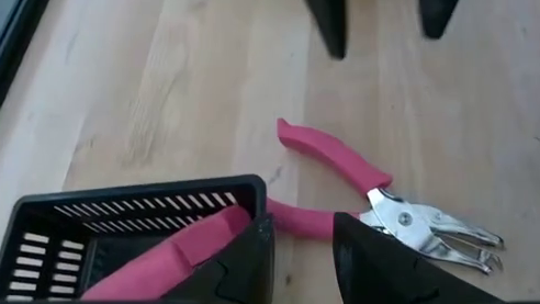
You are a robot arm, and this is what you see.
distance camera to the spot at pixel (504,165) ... 187 millimetres
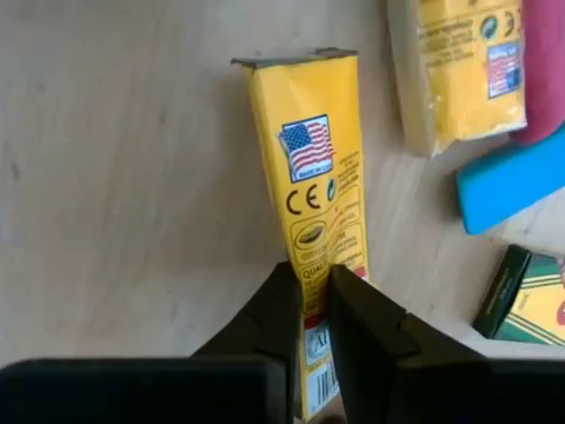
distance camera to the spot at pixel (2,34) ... 83 millimetres
